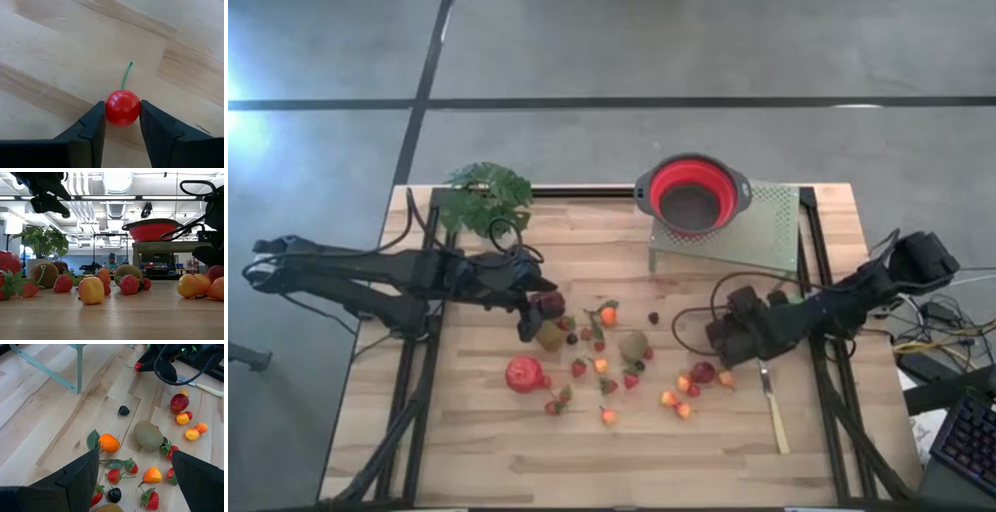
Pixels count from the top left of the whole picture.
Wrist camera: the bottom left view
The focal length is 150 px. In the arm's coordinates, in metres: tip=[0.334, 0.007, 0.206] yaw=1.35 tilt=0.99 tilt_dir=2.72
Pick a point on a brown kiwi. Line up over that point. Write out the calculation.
Brown kiwi: at (149, 435)
Where the gripper would land: (97, 500)
Gap right in the image: about 0.093 m
Gap up in the image: about 0.126 m
Image right, in the arm's axes = (cos(yaw), sin(yaw)) = (cos(1.35), sin(1.35)) = (0.219, 0.976)
Image up, in the arm's axes = (-sin(yaw), cos(yaw)) = (-0.976, 0.219)
Move = gap right * image right + gap up * image up = 0.093 * (0.219, 0.976) + 0.126 * (-0.976, 0.219) = (-0.103, 0.118) m
Goal = tip + move = (0.334, 0.007) + (-0.103, 0.118) = (0.231, 0.125) m
Length of the move = sqrt((-0.103)^2 + 0.118^2) = 0.157 m
Lined up already (within 0.02 m)? 0.157 >= 0.02, so no
